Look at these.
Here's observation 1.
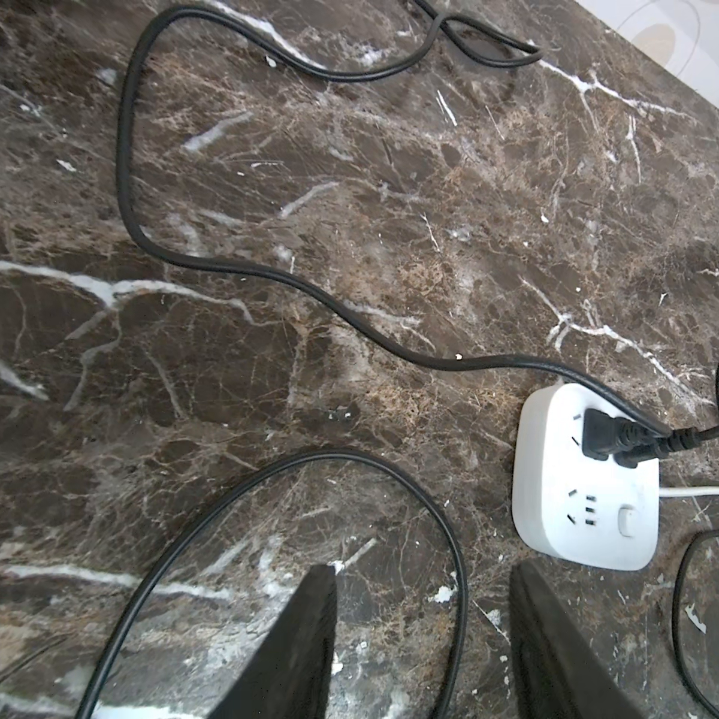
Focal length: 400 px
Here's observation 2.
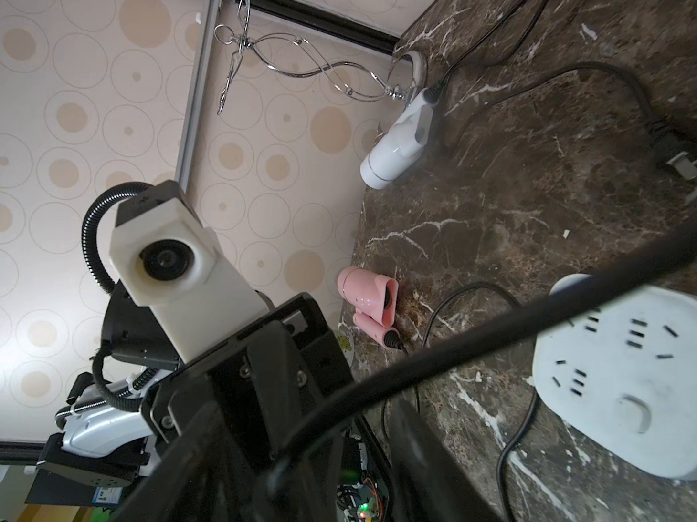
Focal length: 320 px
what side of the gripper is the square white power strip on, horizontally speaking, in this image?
right
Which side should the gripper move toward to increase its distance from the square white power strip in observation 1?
left
